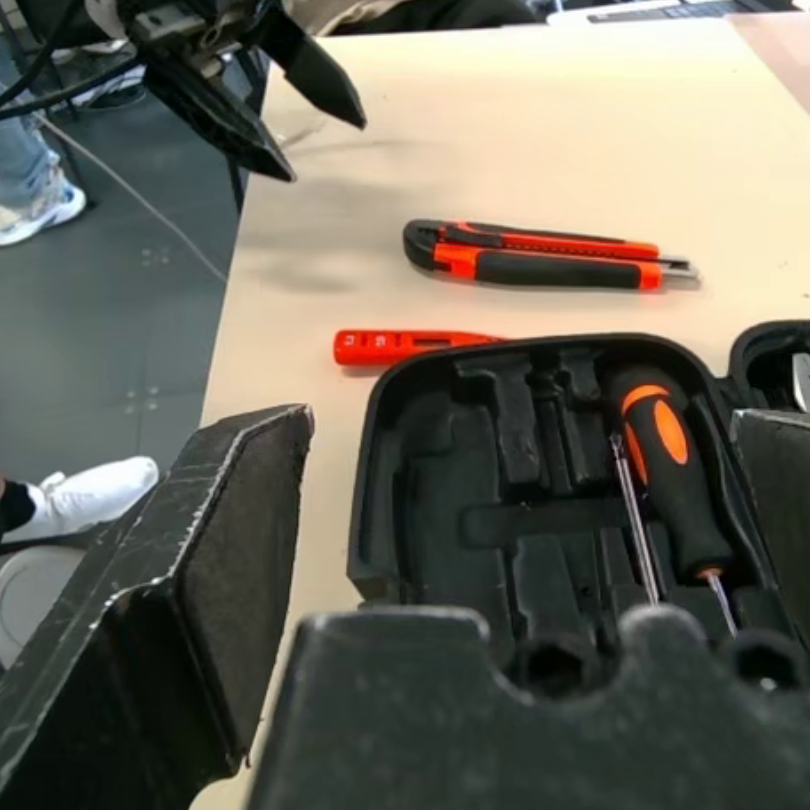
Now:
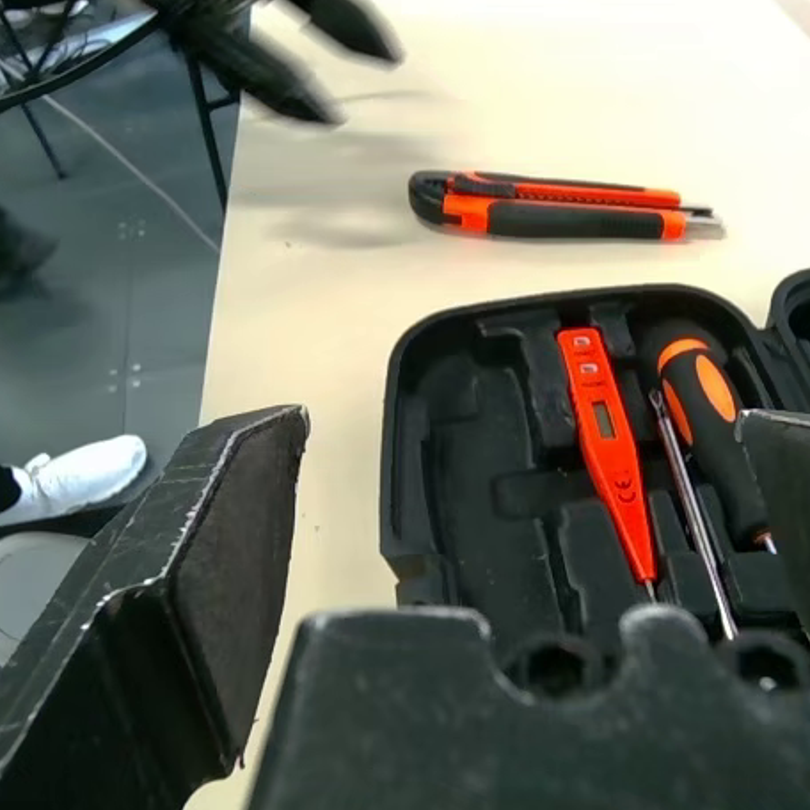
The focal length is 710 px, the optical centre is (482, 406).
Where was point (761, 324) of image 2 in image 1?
[720, 373]
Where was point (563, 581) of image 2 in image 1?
[515, 608]
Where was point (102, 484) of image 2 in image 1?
[114, 504]
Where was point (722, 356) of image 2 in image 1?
[682, 401]
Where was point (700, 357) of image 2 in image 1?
[659, 403]
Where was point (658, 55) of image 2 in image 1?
[648, 114]
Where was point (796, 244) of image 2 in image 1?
[769, 294]
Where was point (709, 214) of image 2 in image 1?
[686, 266]
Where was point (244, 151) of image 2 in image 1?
[252, 196]
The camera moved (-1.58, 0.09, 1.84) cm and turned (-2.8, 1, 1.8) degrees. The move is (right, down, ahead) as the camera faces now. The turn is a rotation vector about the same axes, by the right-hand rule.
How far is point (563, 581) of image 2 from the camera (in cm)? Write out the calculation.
Same point in image 1: (515, 608)
Lens distortion: small
Without the rotation = (515, 608) rotated by (2.8, -1, -1.8) degrees = (508, 570)
Shift in x = 508 - 563 = -55 px
Pixels from centre = 508 - 482 = 26 px
Depth = (focal length * move right - pixels from centre * move ahead) / shift = (710 * (-1.58) - 26 * 1.84) / (-55) = (-1121.8 - 47.84) / (-55) = -1169.64 / (-55) = 21.3 cm
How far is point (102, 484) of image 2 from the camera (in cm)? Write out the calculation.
Same point in image 1: (114, 504)
Lens distortion: small
Without the rotation = (114, 504) rotated by (2.8, -1, -1.8) degrees = (103, 481)
Shift in y = 481 - 484 = -3 px, too small to triangulate
Depth ≈ 118.8 cm
